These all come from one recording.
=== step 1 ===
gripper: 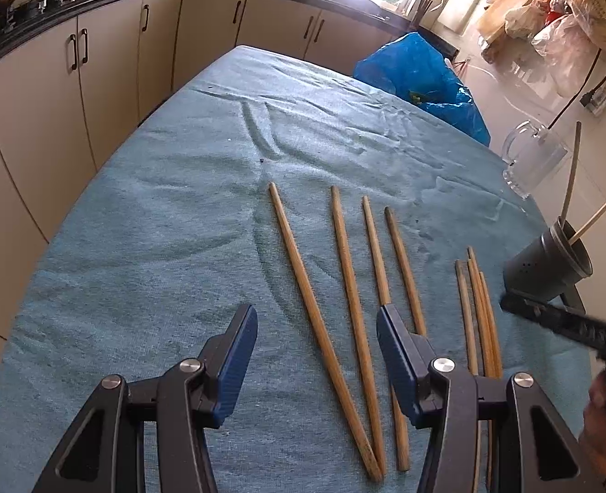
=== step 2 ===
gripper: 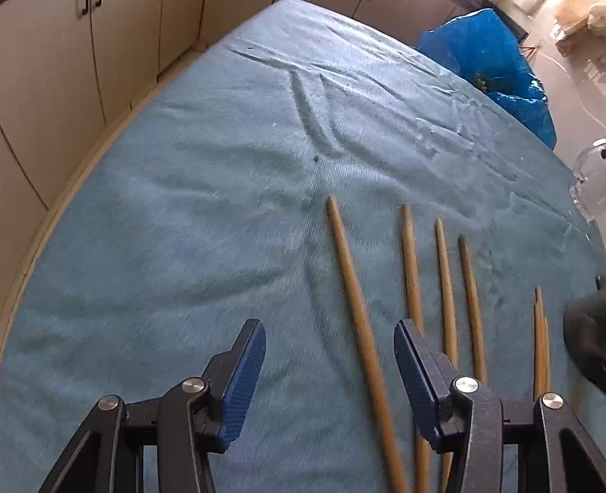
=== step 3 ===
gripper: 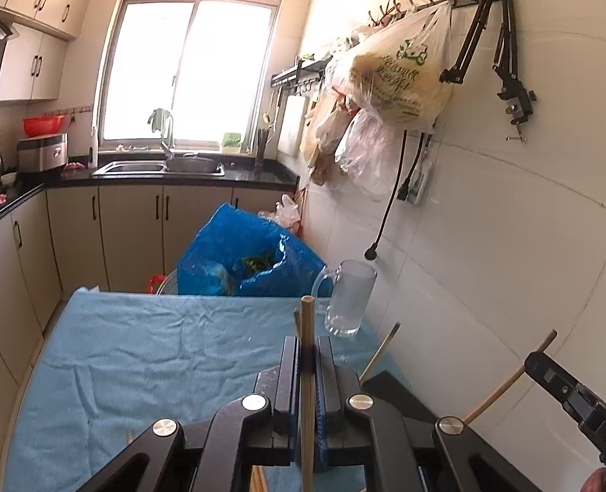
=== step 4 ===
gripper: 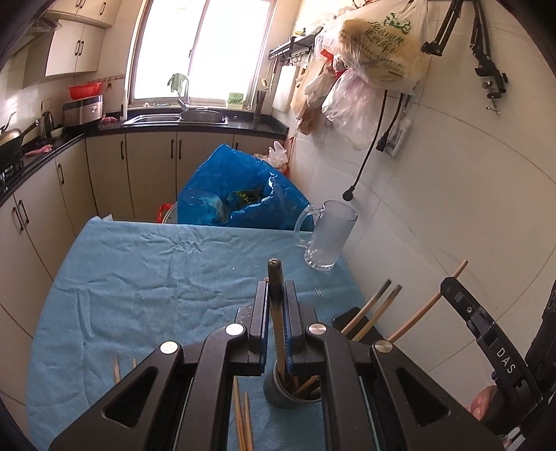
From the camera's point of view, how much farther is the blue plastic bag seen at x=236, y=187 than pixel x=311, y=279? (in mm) 306 mm
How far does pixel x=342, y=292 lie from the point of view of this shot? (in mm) 453 mm
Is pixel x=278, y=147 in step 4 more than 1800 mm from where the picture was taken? no
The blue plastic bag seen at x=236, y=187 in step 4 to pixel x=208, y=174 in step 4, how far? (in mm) 131 mm
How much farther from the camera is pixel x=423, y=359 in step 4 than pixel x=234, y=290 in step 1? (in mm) 171 mm
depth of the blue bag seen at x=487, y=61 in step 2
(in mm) 551 mm
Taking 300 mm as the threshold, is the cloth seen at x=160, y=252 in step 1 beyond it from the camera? no
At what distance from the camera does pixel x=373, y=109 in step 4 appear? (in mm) 509 mm
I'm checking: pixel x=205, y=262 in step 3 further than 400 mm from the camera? yes
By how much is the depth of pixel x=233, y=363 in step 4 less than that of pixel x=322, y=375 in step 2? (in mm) 84 mm
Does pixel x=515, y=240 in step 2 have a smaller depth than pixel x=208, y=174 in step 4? yes
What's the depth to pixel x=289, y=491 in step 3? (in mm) 275 mm
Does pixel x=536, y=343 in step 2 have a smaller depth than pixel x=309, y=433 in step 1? no
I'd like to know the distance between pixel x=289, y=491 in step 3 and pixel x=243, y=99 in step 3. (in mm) 2112 mm
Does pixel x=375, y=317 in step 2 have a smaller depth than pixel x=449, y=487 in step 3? no
